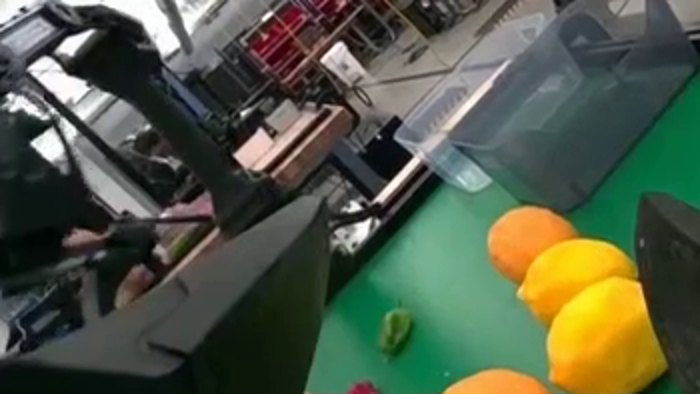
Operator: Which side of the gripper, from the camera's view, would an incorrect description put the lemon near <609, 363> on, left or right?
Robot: left
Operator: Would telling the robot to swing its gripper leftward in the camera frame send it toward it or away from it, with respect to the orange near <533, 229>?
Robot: away from it
